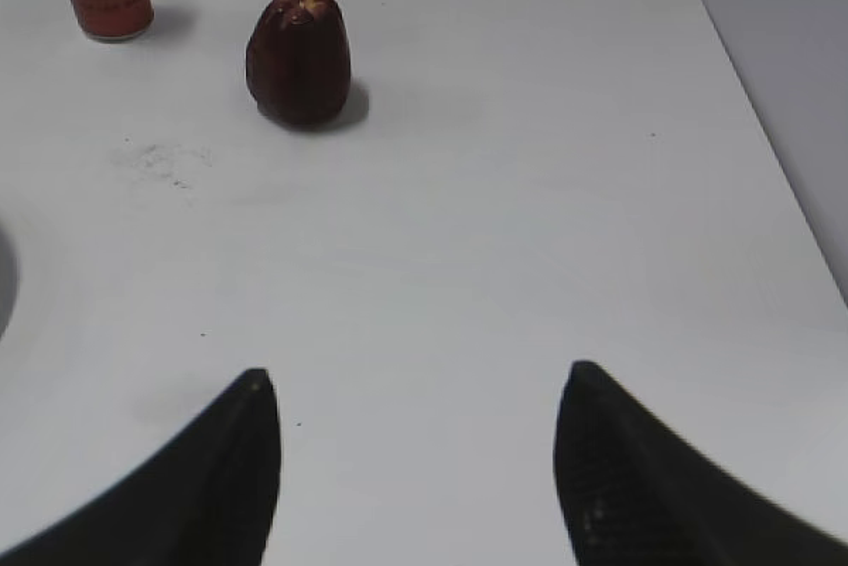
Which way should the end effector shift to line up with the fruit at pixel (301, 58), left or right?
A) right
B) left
B)
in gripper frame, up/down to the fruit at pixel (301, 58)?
up 15 mm
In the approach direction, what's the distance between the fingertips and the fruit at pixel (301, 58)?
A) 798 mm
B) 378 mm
B)
